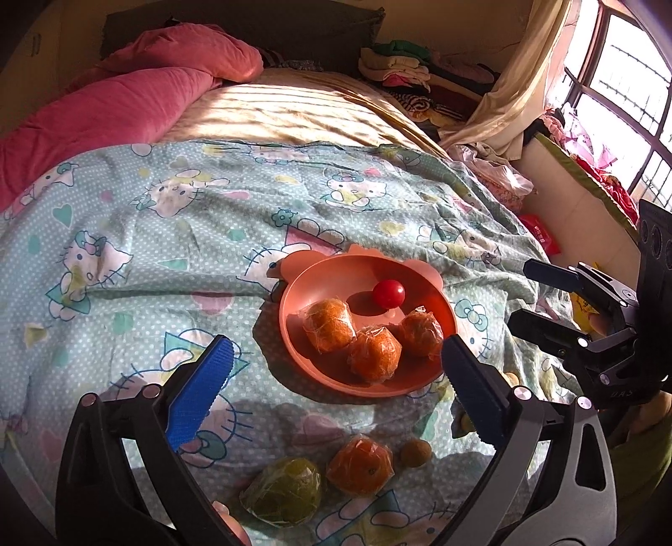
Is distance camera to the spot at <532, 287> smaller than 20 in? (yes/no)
Yes
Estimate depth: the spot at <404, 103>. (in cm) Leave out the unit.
124.8
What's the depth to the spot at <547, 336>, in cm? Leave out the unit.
10.3
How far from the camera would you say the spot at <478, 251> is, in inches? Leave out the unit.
11.7
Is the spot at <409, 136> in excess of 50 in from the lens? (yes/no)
No
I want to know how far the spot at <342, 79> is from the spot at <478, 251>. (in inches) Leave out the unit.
53.9
